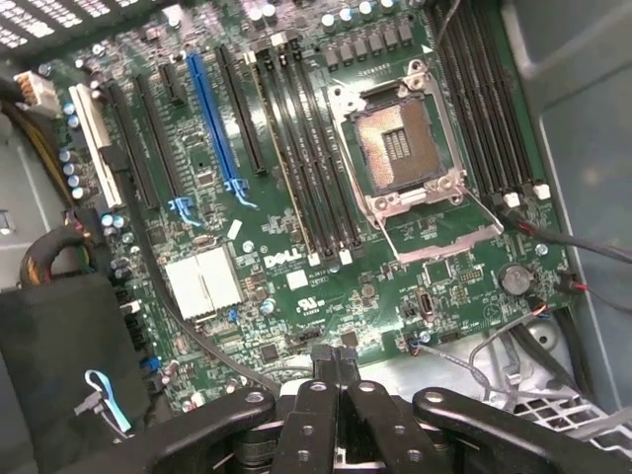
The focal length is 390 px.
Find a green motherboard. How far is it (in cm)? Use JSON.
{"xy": [297, 268], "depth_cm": 27.8}
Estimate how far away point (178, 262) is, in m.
0.28
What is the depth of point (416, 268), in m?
0.28
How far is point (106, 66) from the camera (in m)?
0.27
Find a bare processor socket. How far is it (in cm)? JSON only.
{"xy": [400, 148], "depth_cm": 26.8}
